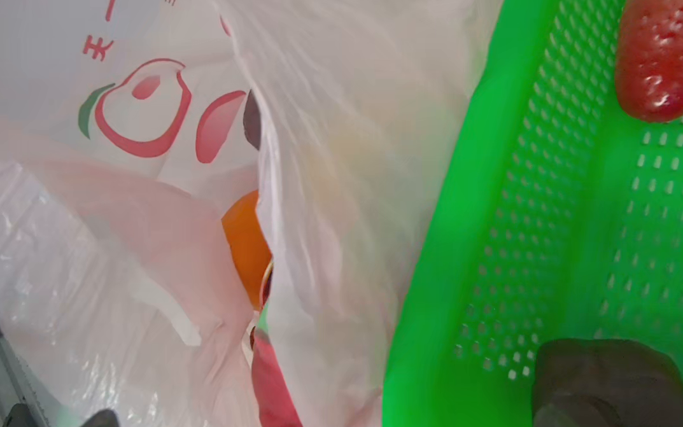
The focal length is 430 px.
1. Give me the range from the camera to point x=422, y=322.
The camera is 0.153 m from point x=422, y=322.
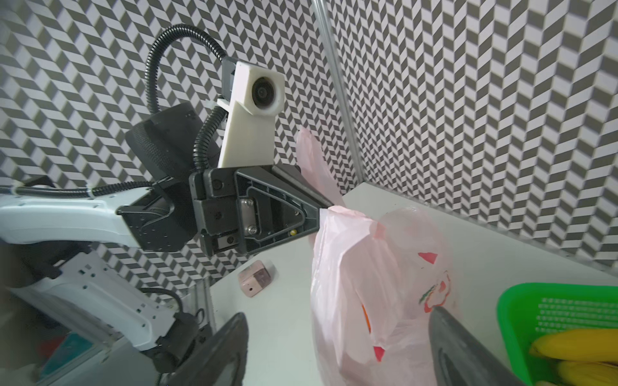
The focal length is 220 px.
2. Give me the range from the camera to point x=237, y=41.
The camera is 0.621 m from point x=237, y=41.
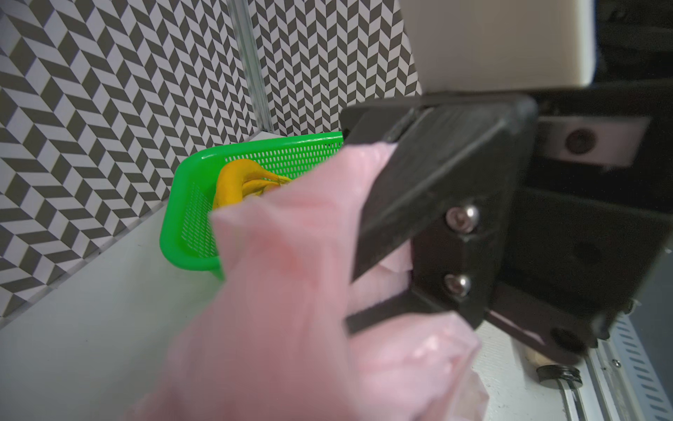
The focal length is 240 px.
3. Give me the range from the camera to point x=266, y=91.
The camera is 0.668 m from point x=266, y=91.
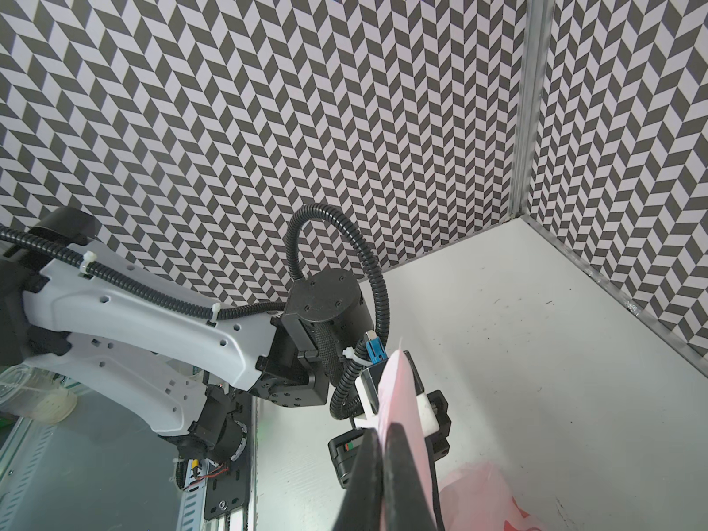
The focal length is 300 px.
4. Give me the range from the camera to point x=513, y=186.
The camera is 0.718 m from point x=513, y=186.
